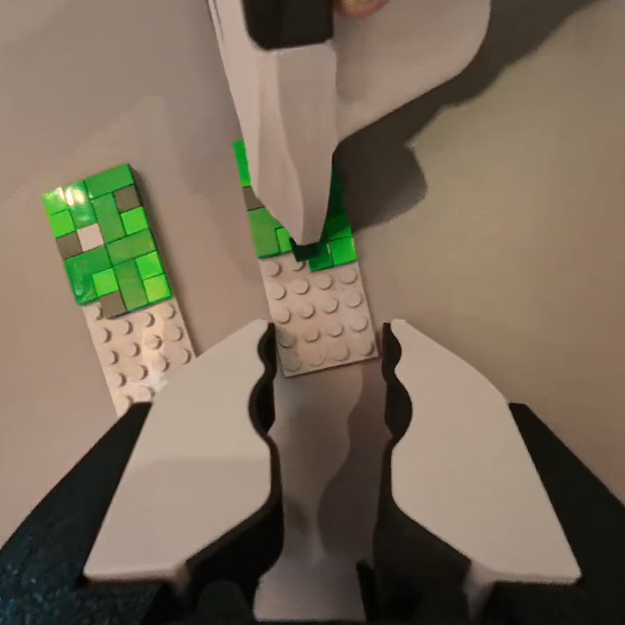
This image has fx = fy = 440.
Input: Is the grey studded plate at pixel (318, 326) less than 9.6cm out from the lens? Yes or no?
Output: no
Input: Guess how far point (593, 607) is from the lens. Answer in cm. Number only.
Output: 5.3
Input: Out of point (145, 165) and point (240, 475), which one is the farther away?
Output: point (145, 165)
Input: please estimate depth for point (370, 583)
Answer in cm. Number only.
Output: 13.6
